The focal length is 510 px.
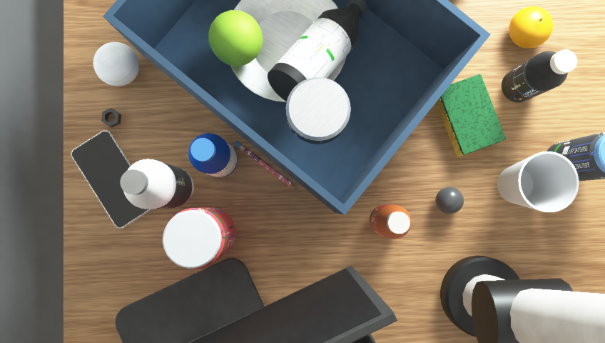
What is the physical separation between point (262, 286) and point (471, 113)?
0.422 m

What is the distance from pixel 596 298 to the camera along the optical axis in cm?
46.4

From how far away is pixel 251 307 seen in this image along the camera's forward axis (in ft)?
2.604

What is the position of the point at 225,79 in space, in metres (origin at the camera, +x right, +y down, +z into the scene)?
(-0.123, -0.147, 0.823)

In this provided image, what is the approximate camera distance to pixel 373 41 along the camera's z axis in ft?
2.722

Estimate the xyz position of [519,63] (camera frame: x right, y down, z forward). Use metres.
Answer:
(0.353, -0.175, 0.833)

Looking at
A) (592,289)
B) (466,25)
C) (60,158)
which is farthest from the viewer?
(60,158)

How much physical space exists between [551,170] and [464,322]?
0.261 m

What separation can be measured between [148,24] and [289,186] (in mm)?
322

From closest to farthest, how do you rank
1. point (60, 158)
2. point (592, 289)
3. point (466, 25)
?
point (466, 25)
point (592, 289)
point (60, 158)

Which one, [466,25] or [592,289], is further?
[592,289]

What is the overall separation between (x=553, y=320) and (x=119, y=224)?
0.613 m

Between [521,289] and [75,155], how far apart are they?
2.204ft

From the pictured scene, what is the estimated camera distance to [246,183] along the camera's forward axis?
2.676 ft

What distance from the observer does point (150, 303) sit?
0.792 m

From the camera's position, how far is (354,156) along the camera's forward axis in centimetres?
81.7

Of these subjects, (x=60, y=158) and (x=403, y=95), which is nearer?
(x=403, y=95)

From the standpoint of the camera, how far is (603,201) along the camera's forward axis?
2.694 feet

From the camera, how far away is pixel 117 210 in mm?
802

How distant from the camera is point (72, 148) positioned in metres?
0.815

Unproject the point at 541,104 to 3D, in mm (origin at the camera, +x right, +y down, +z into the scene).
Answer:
(386, -108, 830)

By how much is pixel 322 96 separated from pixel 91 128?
39.3cm

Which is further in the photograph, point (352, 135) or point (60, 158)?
point (60, 158)
